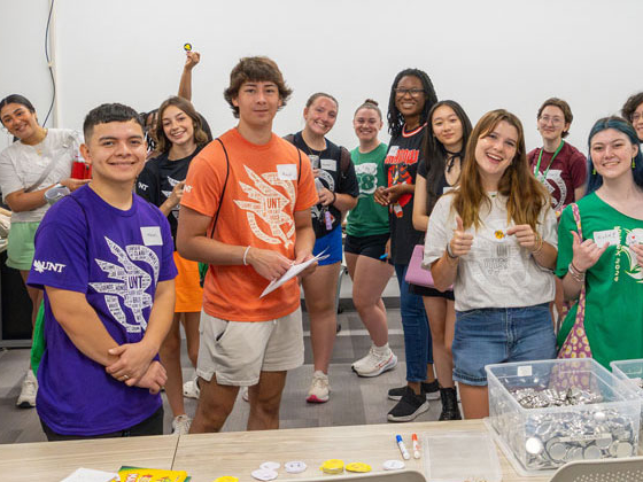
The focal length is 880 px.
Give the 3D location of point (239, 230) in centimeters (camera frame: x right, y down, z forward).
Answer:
(-24, -3, 271)

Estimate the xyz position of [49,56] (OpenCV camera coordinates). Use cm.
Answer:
(-190, -131, 651)

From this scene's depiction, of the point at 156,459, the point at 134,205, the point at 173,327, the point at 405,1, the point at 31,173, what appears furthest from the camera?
the point at 405,1

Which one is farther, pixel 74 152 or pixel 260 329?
pixel 74 152

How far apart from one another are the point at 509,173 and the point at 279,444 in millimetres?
1116

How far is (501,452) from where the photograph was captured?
1870 millimetres

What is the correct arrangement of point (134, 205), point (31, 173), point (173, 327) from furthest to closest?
point (31, 173), point (173, 327), point (134, 205)

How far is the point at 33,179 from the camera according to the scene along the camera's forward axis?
4.48 m

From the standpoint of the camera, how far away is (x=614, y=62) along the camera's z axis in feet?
21.5

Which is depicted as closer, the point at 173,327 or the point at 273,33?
the point at 173,327

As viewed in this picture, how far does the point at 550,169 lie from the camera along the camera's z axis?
12.6 feet

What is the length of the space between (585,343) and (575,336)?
4cm

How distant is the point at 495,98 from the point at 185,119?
3.40 meters

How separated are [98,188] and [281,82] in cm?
77

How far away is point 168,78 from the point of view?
6.57 meters

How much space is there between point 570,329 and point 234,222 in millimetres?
1052

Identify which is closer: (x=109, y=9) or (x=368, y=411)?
(x=368, y=411)

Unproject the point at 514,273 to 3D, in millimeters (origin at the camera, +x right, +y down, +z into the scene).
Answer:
(564, 96, 2509)

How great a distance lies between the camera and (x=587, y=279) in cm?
246

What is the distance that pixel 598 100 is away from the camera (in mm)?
6606

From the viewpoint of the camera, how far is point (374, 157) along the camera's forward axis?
14.0 ft

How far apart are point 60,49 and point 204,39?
1.01m

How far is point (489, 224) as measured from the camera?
2547 millimetres
